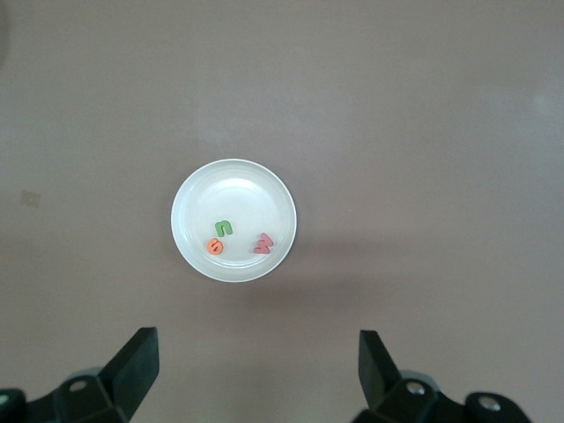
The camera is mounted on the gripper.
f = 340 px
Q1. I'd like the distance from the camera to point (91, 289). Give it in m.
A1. About 0.58m from the camera.

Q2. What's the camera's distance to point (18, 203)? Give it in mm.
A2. It's about 558mm away.

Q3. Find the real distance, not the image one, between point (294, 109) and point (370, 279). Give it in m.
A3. Looks like 0.31m.

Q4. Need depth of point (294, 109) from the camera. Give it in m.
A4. I'd estimate 0.55m.

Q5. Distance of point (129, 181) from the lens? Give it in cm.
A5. 56cm, roughly.

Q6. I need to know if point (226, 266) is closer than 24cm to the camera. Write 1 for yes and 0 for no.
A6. 0

